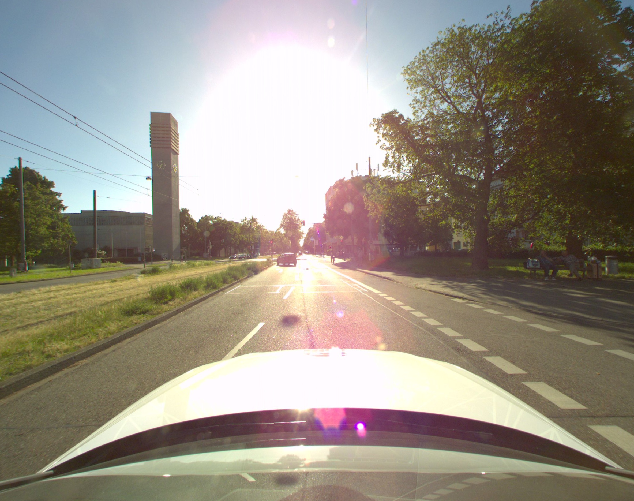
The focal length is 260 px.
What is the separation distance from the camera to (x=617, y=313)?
588 cm

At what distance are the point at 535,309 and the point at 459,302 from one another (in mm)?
1663

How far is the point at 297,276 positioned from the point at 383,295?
8660 mm

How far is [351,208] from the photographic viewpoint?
39.2 meters

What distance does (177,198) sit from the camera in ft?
247

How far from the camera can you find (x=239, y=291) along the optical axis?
10.1 meters

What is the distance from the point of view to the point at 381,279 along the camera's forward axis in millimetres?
13682

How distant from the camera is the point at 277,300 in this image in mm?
7997

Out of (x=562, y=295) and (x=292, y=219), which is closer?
(x=562, y=295)

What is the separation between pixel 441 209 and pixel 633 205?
8065 millimetres

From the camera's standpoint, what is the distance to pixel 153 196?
70.5 m

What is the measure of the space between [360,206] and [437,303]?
3245 cm

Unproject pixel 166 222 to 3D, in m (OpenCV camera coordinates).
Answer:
(-40.66, -7.53, 70.80)

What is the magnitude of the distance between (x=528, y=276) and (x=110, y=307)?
14.9 meters

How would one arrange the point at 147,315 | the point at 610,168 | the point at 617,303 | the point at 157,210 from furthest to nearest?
the point at 157,210
the point at 610,168
the point at 617,303
the point at 147,315

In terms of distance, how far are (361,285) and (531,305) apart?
19.4 ft

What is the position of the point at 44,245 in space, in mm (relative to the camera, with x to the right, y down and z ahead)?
(-32542, -600, 31505)

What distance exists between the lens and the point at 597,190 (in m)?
11.9

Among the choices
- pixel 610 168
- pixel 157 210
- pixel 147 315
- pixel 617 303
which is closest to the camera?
pixel 147 315

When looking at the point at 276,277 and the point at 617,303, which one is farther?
the point at 276,277

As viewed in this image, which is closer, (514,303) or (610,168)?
(514,303)

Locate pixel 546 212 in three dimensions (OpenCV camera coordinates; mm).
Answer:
(16988, -2810, 19009)

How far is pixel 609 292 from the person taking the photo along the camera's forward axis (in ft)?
24.8
